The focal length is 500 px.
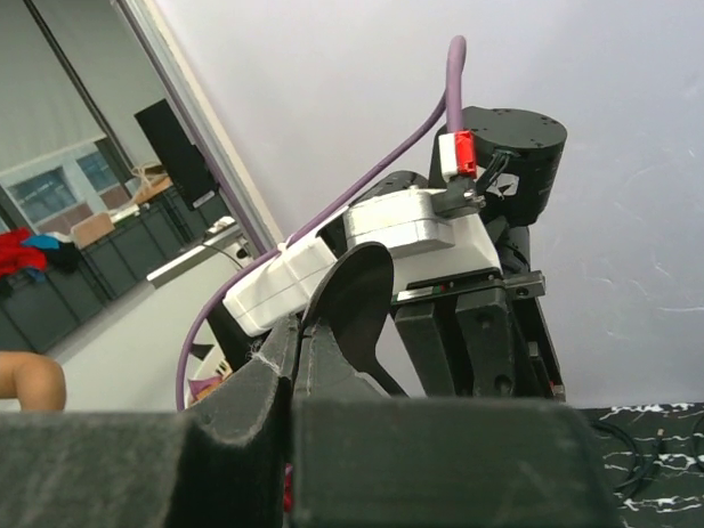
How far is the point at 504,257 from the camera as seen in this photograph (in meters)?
0.296

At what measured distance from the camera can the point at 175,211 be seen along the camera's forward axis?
2615 millimetres

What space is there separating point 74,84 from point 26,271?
1.249 meters

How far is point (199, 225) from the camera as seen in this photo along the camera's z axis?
2.704m

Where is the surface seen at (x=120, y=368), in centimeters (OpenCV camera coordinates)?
(-100.8, 45.7, 209.5)

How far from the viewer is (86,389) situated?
1958mm

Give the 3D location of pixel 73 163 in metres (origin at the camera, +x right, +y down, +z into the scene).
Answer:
(-1.450, -0.523, 2.498)

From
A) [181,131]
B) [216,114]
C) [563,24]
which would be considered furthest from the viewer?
[181,131]

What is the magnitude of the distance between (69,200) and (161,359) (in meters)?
0.956

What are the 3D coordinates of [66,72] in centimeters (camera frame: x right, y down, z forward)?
(-154.0, -103.5, 258.6)

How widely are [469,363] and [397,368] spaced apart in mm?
637

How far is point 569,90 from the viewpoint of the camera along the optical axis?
0.570 metres

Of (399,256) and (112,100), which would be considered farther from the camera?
(112,100)

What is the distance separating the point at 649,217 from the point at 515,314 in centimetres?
44.6

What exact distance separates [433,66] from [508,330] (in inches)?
18.49

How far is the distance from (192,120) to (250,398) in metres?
0.772

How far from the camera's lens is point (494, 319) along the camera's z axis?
233 mm

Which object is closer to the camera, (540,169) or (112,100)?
(540,169)

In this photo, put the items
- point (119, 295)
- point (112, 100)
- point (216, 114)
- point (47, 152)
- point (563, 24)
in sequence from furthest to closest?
point (112, 100), point (47, 152), point (119, 295), point (216, 114), point (563, 24)

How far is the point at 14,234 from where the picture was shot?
1.909 metres

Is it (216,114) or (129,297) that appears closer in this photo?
(216,114)

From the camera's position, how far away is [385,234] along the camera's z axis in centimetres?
22.2

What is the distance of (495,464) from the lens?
0.032m
